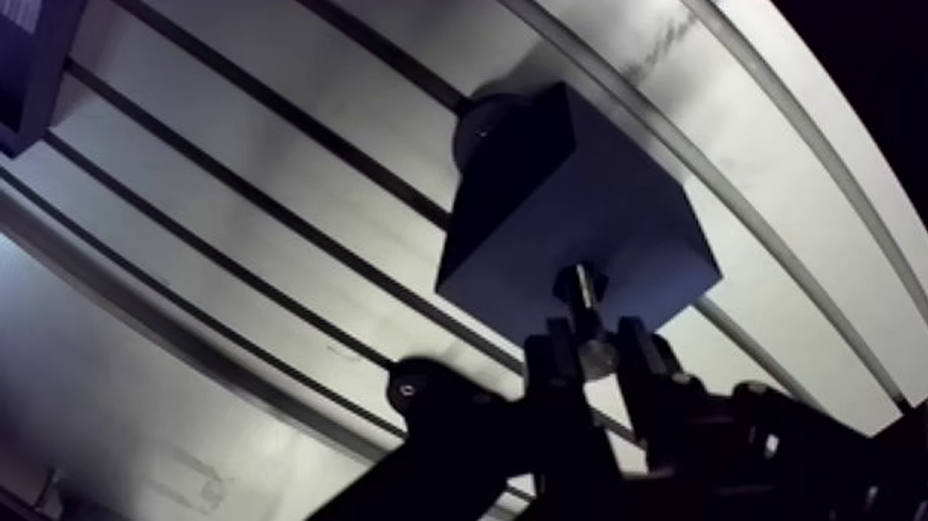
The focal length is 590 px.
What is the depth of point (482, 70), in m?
0.227
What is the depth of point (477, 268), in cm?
20.1
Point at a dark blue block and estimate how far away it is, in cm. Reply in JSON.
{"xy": [570, 200], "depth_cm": 18.3}
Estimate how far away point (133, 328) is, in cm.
31.3
